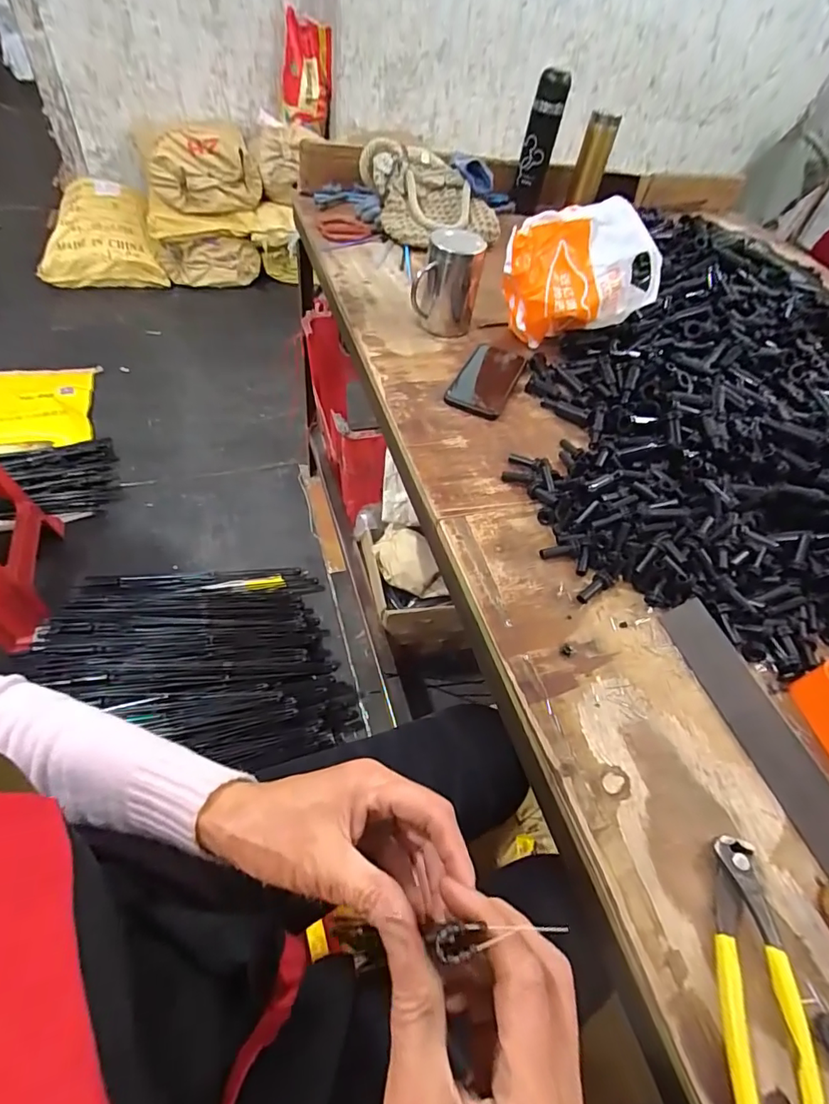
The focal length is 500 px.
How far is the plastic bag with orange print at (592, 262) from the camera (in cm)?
69.5
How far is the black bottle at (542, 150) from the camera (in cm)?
105.5
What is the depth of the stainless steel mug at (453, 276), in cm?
70.5
